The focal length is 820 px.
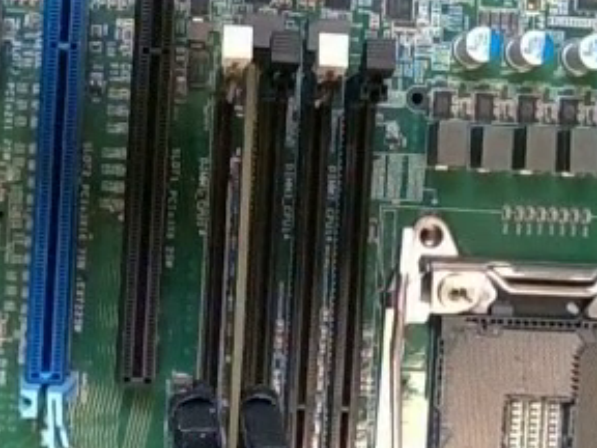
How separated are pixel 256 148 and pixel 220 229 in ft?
0.067

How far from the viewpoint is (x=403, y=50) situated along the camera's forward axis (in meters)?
0.198

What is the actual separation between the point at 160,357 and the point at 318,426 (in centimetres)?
4.0

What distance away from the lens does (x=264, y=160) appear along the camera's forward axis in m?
0.191

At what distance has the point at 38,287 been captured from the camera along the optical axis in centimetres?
17.7

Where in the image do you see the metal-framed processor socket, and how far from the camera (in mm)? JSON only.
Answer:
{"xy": [544, 397], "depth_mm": 206}

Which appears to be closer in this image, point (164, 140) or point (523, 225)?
point (164, 140)

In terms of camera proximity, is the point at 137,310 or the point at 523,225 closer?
the point at 137,310

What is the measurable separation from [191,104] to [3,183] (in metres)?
0.048

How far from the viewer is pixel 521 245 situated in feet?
0.674

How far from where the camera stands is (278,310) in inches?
7.61

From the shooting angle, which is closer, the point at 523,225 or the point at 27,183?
the point at 27,183

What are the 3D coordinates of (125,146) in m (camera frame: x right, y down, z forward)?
(-0.040, -0.018, 0.186)

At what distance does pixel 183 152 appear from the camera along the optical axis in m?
0.189

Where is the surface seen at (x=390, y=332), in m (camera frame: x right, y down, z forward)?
(0.021, 0.025, 0.199)

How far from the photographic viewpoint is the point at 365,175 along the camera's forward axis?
0.634 ft

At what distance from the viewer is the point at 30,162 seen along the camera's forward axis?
0.183 meters

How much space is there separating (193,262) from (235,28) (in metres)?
0.055
